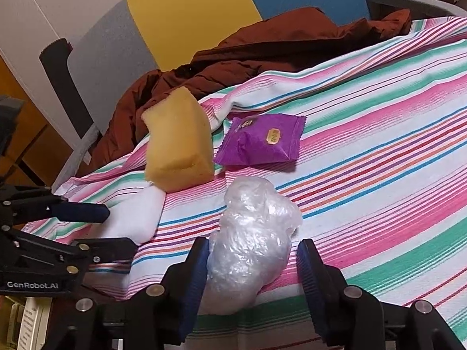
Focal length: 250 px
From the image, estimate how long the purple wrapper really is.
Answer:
roughly 2.4 inches
